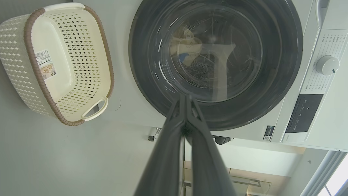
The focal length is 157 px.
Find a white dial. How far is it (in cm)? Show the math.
Location: (327, 65)
Opposite edges: (317, 60), (336, 70)
Size in the image = √((336 − 317)² + (70 − 60)²) = 21 px
Actual size ≈ 5.5 cm
Distance from the camera = focal length × actual size ÷ size in the image = 157 × 5.5 ÷ 21 = 41.1 cm
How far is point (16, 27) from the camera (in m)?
0.273
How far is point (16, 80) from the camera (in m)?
0.311
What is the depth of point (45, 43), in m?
0.422
